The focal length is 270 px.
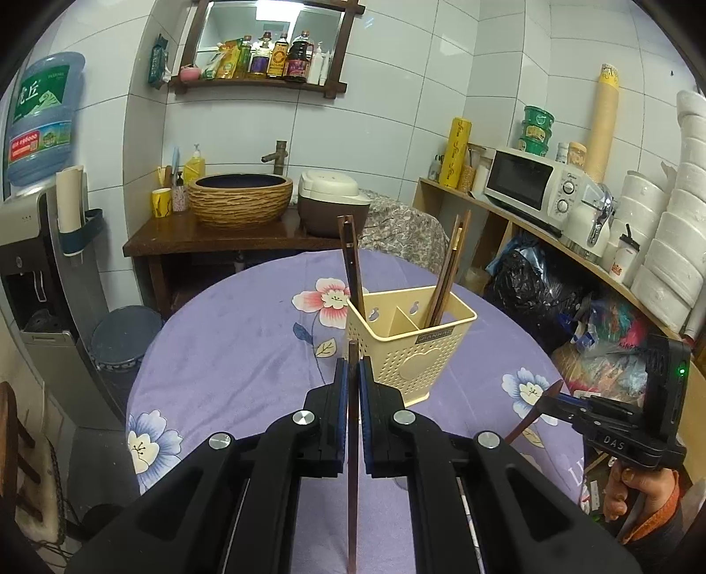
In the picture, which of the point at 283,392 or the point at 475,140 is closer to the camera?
the point at 283,392

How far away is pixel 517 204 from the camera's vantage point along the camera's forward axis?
0.895m

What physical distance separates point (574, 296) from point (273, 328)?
890 mm

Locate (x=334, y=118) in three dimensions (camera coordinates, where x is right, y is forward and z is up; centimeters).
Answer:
(-8.9, 103.5, 80.9)

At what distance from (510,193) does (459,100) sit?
27.48 inches

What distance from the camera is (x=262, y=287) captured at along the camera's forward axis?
53.5 cm

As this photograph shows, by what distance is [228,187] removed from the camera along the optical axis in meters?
0.935

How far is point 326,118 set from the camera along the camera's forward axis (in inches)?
40.48

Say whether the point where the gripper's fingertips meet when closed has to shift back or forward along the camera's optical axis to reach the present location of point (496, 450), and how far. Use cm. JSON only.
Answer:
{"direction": "back", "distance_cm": 7.5}

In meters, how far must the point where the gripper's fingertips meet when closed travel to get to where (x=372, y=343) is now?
0.111

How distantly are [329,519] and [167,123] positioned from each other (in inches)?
53.57

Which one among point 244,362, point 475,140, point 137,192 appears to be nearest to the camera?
point 244,362

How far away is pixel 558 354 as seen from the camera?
0.696 m

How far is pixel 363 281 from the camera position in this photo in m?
0.621

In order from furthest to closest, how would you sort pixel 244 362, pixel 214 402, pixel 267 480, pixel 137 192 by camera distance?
pixel 137 192 → pixel 244 362 → pixel 214 402 → pixel 267 480

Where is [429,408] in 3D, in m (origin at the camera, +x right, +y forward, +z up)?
(0.109, 0.357, -0.160)

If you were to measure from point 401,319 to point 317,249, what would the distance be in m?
0.594

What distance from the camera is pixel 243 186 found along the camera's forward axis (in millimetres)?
967

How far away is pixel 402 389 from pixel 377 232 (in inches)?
27.83

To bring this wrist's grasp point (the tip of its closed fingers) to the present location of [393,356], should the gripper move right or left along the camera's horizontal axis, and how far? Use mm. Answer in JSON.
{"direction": "right", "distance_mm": 38}

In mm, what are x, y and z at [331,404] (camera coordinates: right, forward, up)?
(-7, 83, -35)

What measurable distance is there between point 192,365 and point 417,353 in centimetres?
31.1

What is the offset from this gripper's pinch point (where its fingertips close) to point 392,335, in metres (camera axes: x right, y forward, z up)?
(0.047, 0.196, -0.012)

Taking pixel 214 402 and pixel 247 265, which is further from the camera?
pixel 247 265

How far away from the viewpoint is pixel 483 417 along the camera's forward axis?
1.149ft

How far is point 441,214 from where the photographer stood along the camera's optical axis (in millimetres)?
1477
